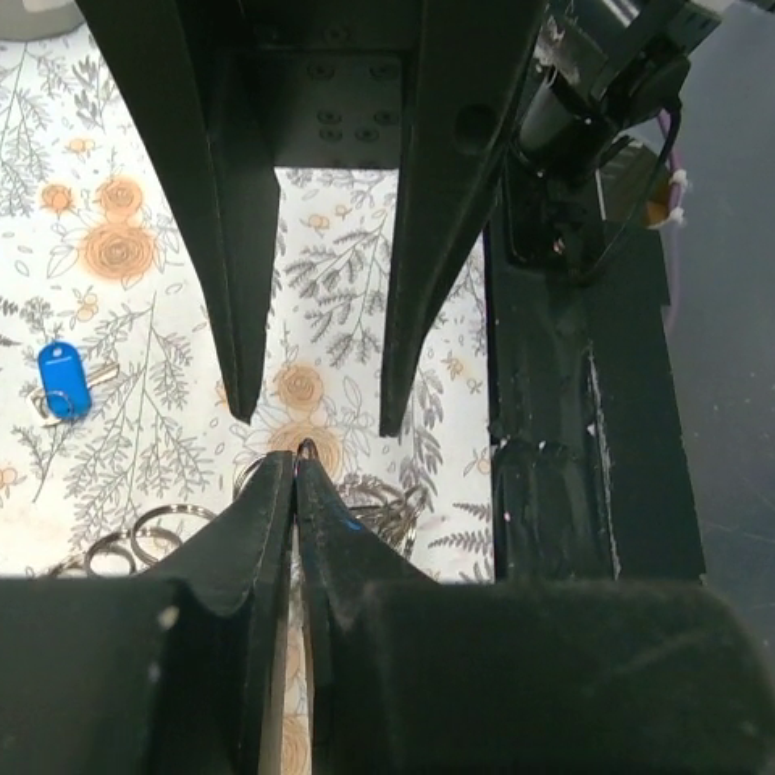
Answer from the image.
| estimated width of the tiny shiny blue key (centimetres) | 2 |
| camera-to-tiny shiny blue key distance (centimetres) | 34 |
